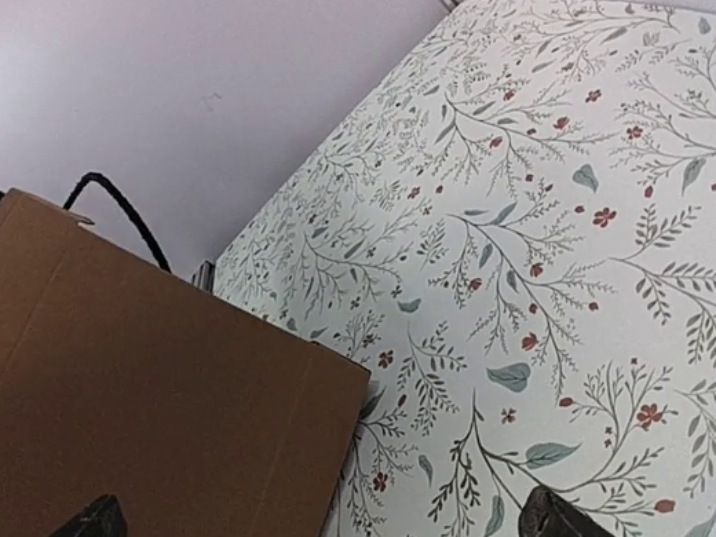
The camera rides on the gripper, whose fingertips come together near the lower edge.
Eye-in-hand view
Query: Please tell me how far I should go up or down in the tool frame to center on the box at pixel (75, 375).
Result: down by 6.4cm
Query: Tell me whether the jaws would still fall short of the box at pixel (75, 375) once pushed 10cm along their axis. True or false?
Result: true
